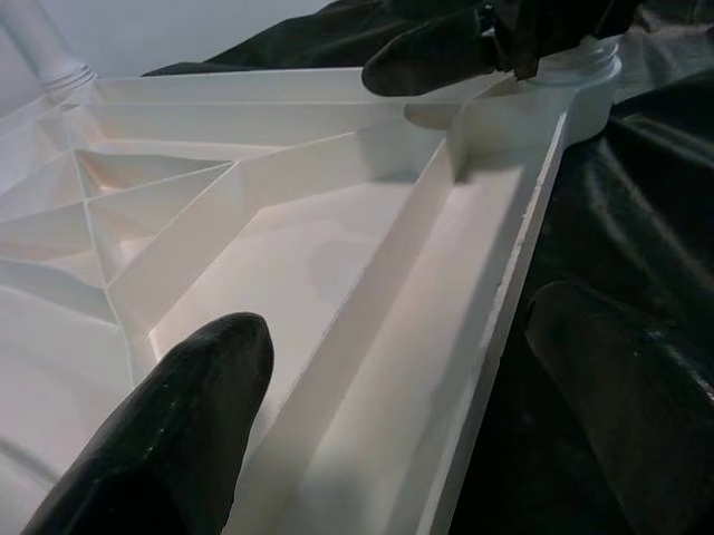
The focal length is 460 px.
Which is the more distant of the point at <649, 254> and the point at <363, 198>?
Farther: the point at <363, 198>
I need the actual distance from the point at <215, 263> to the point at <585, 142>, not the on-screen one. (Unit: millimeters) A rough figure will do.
Around 200 millimetres.
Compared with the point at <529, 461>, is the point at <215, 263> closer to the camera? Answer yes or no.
no
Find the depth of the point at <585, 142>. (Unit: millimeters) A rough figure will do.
I'd say 236 millimetres.
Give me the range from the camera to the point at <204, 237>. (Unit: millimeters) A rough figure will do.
Estimated at 219 millimetres.
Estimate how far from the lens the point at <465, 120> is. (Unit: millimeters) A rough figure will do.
Estimated at 232 millimetres.
